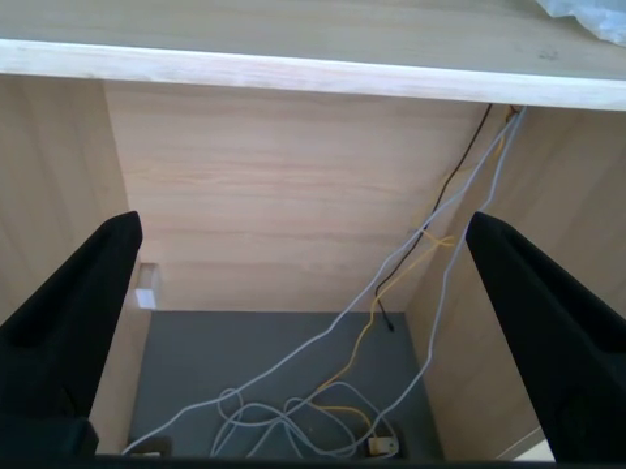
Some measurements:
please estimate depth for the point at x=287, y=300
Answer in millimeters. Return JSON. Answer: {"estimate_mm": 1148}
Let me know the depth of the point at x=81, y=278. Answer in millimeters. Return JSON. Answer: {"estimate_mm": 93}
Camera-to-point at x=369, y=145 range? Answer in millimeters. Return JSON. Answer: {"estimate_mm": 826}
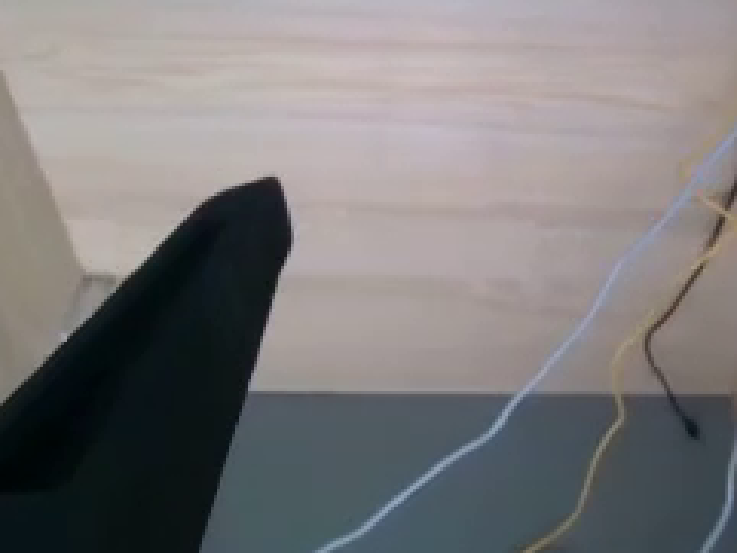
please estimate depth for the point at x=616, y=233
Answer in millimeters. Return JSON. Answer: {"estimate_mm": 987}
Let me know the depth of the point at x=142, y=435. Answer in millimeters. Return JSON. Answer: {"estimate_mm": 100}
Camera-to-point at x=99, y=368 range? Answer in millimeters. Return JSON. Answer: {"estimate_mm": 101}
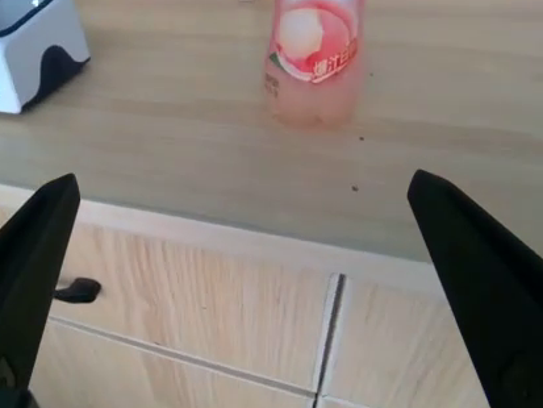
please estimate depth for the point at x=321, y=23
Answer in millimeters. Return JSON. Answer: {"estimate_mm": 258}
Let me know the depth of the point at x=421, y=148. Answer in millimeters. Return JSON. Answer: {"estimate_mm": 299}
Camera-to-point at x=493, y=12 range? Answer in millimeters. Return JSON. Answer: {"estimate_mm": 479}
